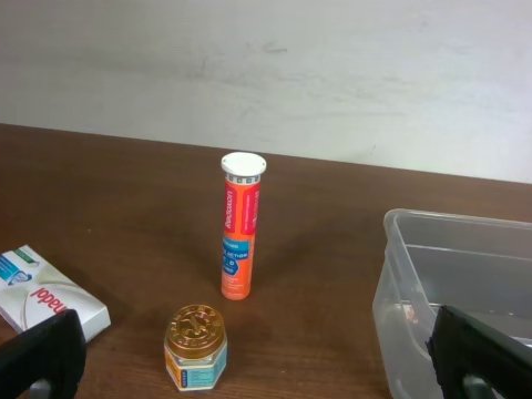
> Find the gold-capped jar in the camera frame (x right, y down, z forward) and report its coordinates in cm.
[-4.4, 9.0, 23.6]
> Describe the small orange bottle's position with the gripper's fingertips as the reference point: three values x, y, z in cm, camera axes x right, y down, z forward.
[-1.4, -6.1, 18.2]
